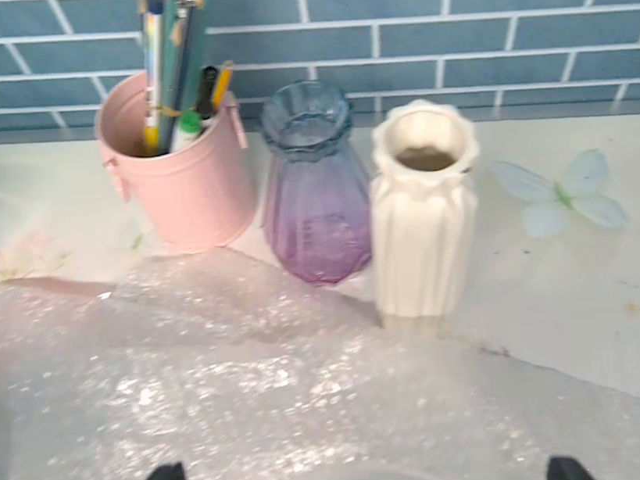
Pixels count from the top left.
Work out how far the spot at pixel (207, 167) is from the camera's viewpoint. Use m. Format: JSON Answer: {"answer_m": 0.390}
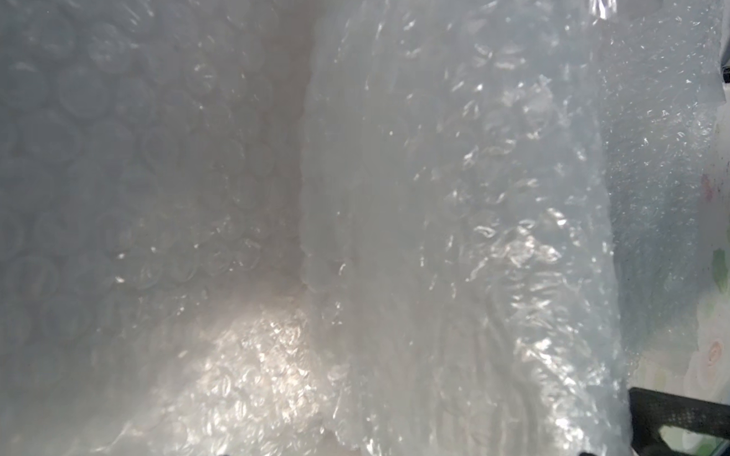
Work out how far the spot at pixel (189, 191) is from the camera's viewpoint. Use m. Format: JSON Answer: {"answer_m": 0.131}
